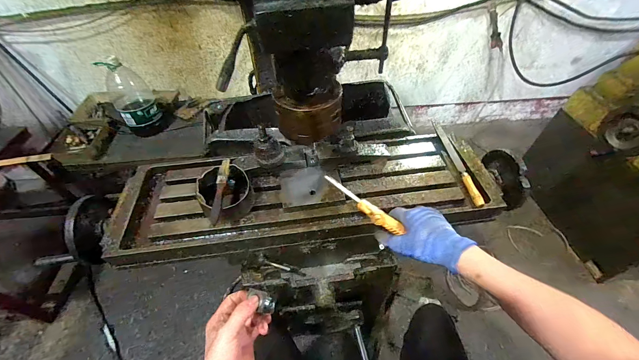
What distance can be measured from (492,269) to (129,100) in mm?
1605

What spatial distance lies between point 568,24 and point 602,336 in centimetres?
201.9

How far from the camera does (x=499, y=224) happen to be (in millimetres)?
1497

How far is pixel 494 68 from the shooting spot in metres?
1.78

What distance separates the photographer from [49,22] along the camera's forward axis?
1.37 metres

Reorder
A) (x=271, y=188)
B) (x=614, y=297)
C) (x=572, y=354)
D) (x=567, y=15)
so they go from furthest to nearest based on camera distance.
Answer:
(x=567, y=15)
(x=614, y=297)
(x=271, y=188)
(x=572, y=354)

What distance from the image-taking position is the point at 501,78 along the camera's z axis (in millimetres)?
1847

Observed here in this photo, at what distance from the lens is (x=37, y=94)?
61.63 inches

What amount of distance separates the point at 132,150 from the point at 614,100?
235.6 centimetres

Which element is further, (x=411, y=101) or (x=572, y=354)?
(x=411, y=101)

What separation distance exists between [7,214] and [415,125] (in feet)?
9.58

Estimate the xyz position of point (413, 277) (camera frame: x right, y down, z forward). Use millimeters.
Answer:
(412, 426, 1203)

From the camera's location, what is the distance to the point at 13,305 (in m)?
1.14

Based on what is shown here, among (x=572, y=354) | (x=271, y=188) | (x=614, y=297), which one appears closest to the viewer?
(x=572, y=354)

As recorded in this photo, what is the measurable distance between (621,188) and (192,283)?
7.351 ft

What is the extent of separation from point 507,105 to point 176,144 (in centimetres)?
228.9

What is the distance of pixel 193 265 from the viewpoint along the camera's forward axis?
1465mm

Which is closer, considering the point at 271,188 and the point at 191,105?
the point at 271,188

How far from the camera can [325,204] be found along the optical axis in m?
0.56

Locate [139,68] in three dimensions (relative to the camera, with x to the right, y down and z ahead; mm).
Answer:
(-1018, -627, 1533)

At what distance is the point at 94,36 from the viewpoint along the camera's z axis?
4.721ft

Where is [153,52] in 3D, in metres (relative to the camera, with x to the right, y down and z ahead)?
(-0.924, -0.705, 1.510)

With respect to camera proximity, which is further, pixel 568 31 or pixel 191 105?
pixel 568 31
